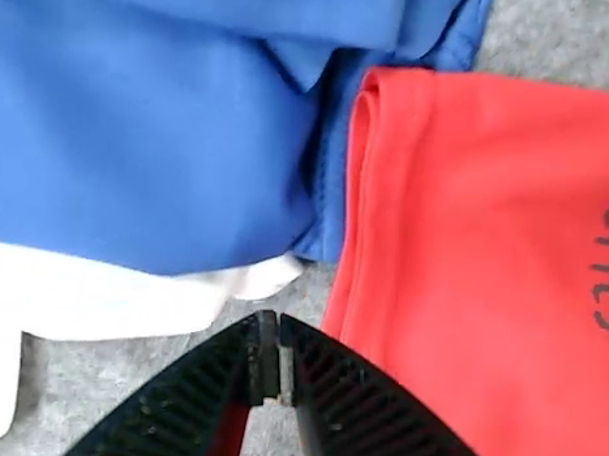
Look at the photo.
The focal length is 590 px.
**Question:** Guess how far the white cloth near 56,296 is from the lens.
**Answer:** Close to 15.6 centimeters.

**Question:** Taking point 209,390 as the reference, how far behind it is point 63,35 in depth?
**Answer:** About 2.9 centimeters further away.

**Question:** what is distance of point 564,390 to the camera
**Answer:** 17.0 centimeters or so.

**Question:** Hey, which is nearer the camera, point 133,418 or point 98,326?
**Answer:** Point 133,418 is closer to the camera.

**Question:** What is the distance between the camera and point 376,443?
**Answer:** Depth: 8.7 centimeters.

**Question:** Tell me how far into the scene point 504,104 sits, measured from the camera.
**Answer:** Roughly 16.0 centimeters from the viewpoint.

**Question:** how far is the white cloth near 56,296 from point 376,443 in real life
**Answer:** Close to 10.3 centimeters.

